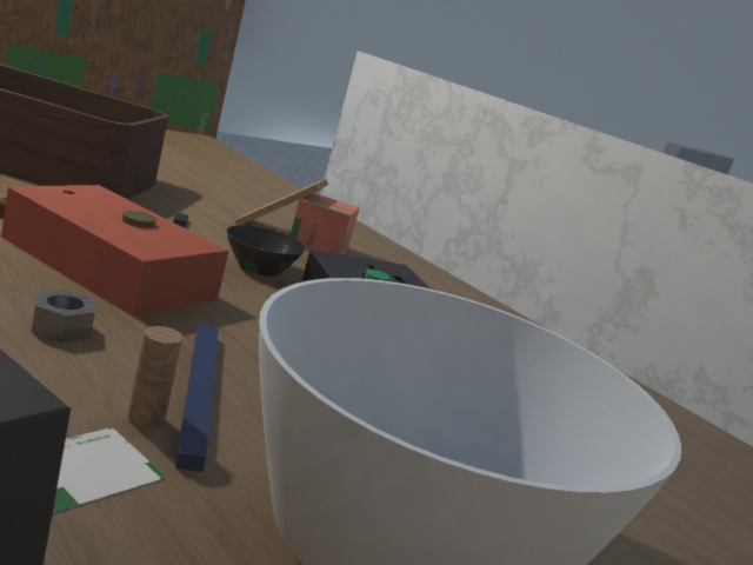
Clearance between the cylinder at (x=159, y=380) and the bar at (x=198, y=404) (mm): 10
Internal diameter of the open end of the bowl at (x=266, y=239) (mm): 77
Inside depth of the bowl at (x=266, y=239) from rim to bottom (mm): 24
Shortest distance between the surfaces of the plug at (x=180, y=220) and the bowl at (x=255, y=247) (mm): 78
